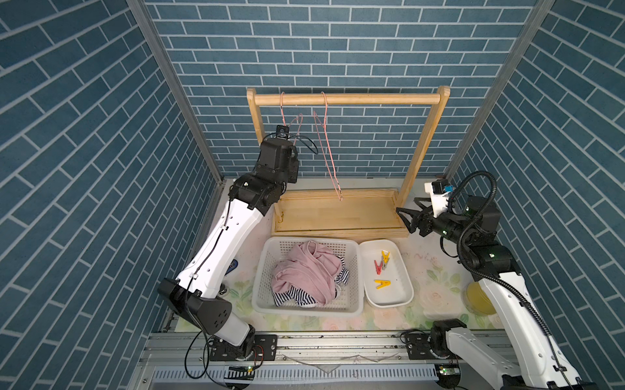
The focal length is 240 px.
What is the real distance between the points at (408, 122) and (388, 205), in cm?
37.9
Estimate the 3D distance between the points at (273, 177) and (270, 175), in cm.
1.0
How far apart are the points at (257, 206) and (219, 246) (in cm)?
9.8
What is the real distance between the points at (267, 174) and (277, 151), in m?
0.054
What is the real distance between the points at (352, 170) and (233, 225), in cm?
88.7
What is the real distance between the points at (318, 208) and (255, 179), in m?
0.616
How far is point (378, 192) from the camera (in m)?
1.117
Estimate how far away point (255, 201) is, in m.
0.464
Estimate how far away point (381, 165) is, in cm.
122.6
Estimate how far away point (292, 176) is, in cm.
65.4
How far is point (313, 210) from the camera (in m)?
1.105
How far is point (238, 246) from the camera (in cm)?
46.7
